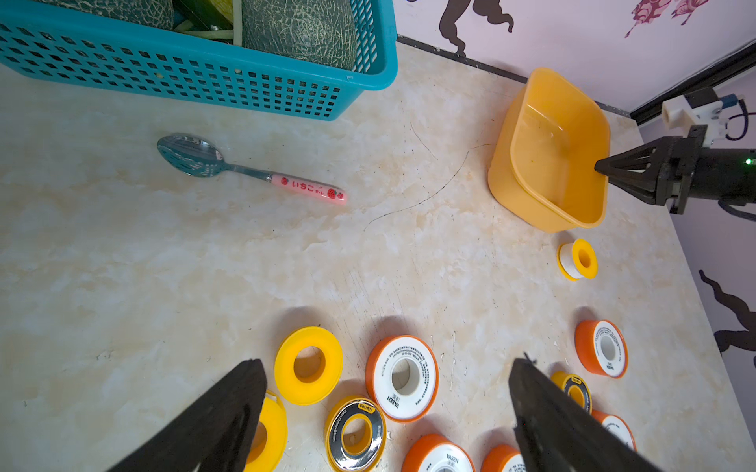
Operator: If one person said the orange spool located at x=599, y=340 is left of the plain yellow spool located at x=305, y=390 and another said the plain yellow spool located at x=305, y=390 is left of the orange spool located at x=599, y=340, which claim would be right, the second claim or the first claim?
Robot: The second claim.
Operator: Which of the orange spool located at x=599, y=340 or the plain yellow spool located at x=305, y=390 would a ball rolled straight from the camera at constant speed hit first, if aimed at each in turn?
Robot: The plain yellow spool.
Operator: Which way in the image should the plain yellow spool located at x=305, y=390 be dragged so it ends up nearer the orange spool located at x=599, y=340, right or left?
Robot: Right.
